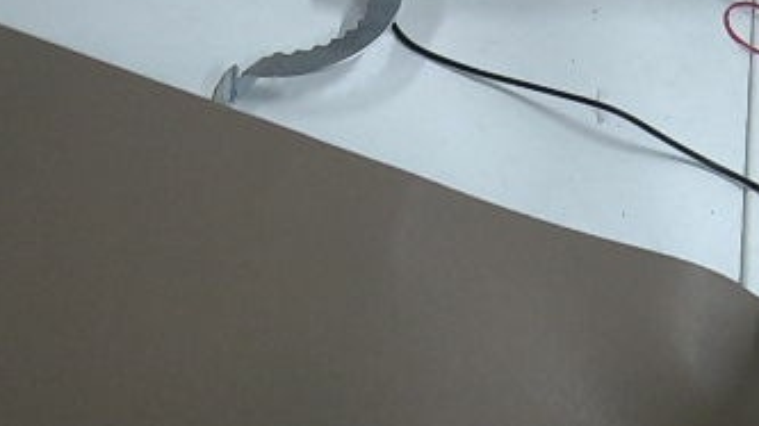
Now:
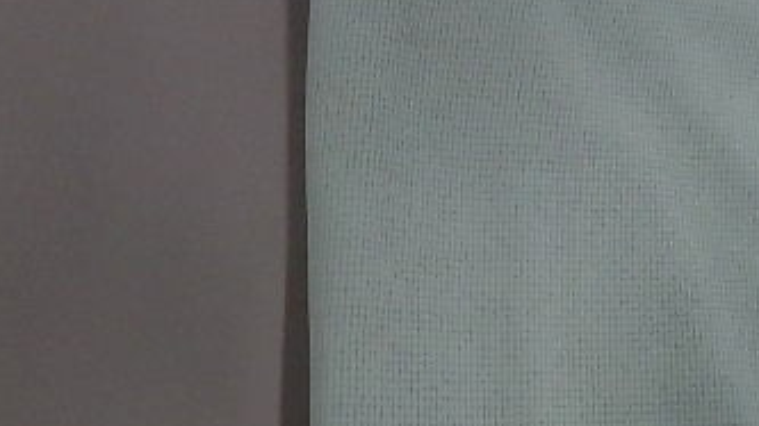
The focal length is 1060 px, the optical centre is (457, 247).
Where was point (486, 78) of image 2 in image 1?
out of view
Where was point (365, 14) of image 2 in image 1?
out of view
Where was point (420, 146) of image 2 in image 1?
out of view
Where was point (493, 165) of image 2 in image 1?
out of view
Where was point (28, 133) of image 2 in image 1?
out of view
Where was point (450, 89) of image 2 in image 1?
out of view
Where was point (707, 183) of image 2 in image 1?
out of view
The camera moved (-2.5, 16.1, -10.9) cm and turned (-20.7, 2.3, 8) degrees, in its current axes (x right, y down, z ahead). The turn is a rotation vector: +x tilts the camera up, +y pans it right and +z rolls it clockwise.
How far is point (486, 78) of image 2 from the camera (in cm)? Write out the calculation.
Same point in image 1: out of view, so can't triangulate
Depth by eye ≈ 34.1 cm
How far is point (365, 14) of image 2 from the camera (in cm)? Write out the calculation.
Same point in image 1: out of view, so can't triangulate
Depth by eye ≈ 33.5 cm
